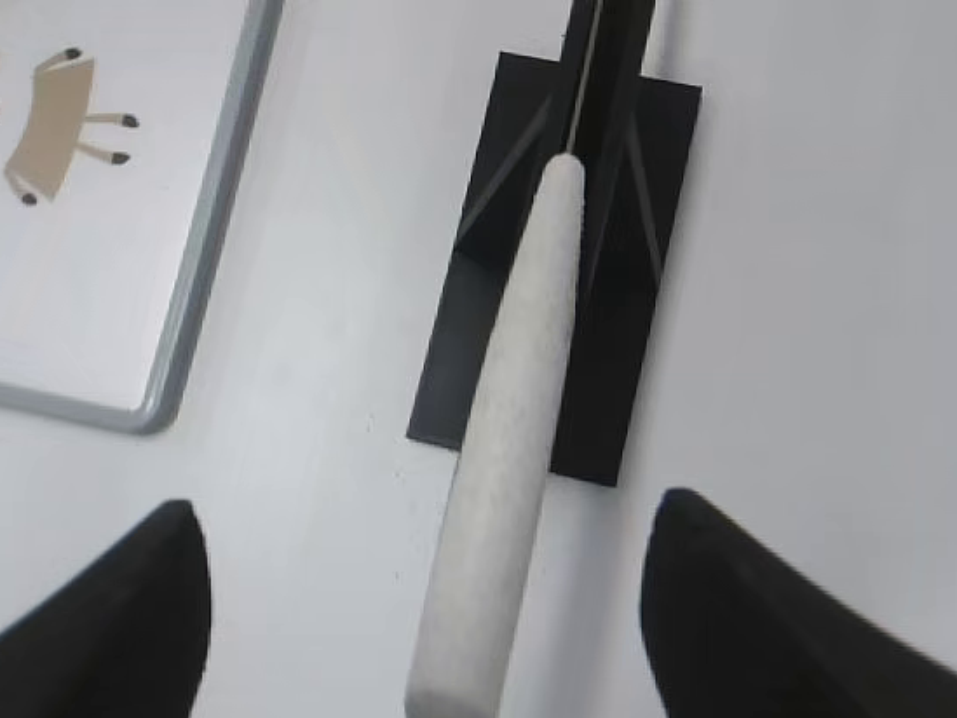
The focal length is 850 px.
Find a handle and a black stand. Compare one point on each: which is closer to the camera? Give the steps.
Handle: pixel (475, 596), depth ≈ 16.5 cm
Black stand: pixel (617, 295), depth ≈ 31.1 cm
Compare the depths: 16.5 < 31.1
Answer: handle
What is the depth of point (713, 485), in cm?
30.7
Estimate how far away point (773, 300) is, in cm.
31.4
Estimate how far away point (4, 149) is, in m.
0.336
